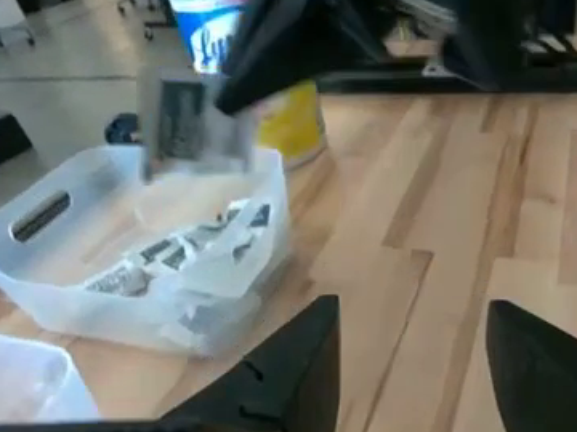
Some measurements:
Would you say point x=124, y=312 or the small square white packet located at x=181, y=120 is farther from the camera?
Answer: Point x=124, y=312 is the more distant one.
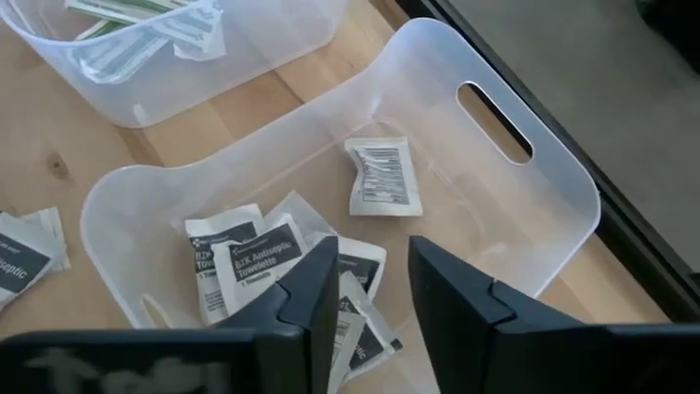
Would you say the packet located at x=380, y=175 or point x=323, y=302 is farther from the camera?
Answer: The packet located at x=380, y=175 is the more distant one.
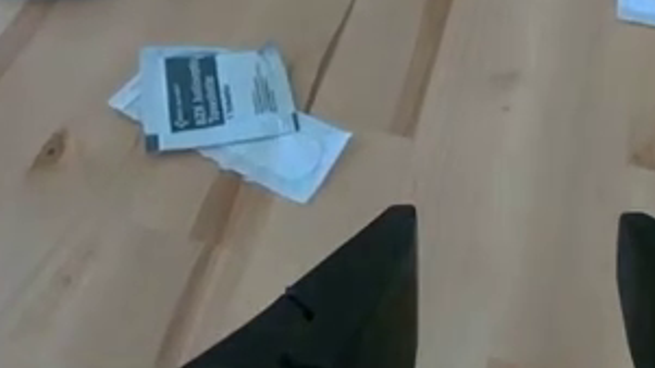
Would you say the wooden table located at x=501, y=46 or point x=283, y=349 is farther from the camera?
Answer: The wooden table located at x=501, y=46 is the more distant one.
